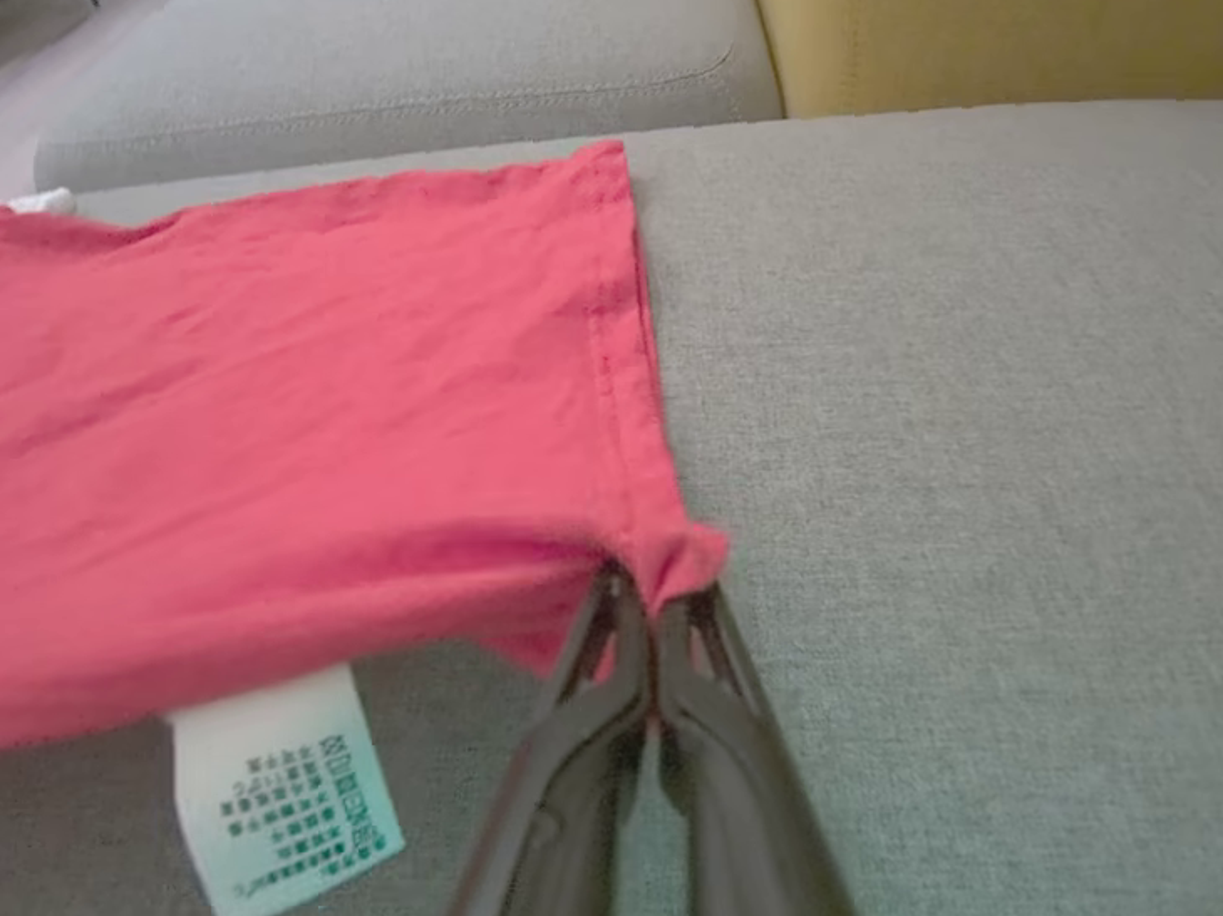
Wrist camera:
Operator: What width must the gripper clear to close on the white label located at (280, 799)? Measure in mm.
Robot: 41 millimeters
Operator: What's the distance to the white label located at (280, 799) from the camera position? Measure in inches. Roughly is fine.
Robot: 7 inches
